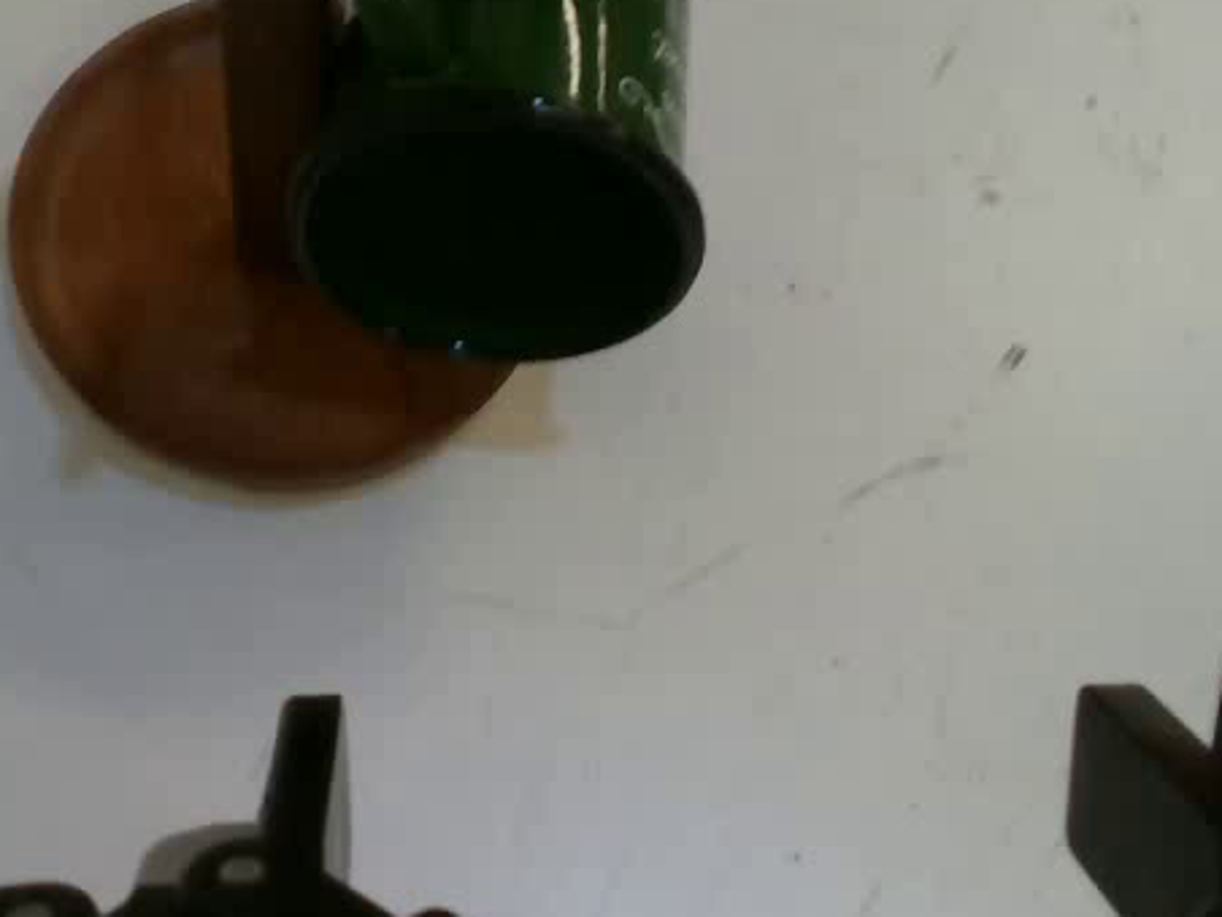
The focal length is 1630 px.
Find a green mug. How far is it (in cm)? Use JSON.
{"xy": [493, 198], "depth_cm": 37.3}
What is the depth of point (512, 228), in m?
0.378
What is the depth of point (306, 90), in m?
0.368
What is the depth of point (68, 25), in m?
0.487
